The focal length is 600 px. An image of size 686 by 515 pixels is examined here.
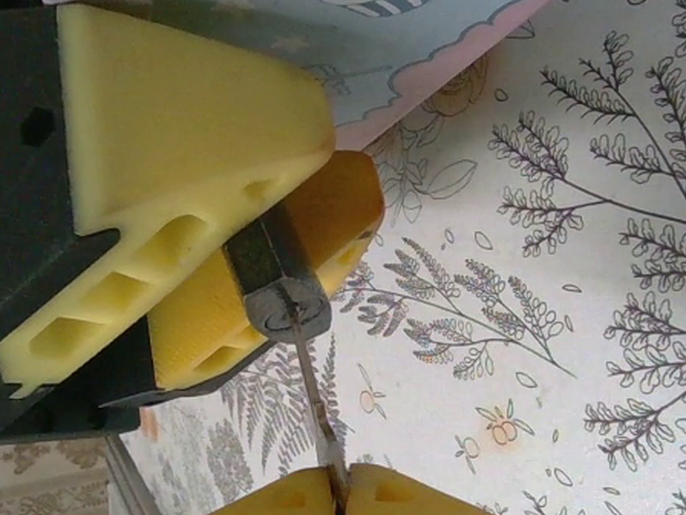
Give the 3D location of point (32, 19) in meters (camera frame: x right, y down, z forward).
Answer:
(-0.044, -0.033, 0.083)

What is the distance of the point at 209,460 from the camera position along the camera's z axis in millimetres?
375

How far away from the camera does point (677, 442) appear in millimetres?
116

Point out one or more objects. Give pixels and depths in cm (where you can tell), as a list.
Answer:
- padlock (279, 285): 9.3 cm
- key (317, 416)

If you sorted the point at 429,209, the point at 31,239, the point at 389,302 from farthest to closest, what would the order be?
the point at 389,302, the point at 429,209, the point at 31,239

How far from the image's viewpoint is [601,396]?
13.0 centimetres

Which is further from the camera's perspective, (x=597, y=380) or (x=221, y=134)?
(x=597, y=380)

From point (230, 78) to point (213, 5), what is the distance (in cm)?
1.1

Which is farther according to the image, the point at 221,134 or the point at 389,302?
the point at 389,302

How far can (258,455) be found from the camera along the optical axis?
302 mm

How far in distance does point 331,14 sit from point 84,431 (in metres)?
0.101

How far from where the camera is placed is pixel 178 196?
7.7cm

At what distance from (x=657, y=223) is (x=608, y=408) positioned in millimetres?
41

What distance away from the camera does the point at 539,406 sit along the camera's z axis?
145 millimetres

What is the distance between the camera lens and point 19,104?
0.080m

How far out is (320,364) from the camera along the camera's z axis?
0.239 meters

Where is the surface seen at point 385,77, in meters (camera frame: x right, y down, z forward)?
(0.008, -0.033, 0.110)

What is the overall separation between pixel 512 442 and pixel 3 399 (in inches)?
4.63
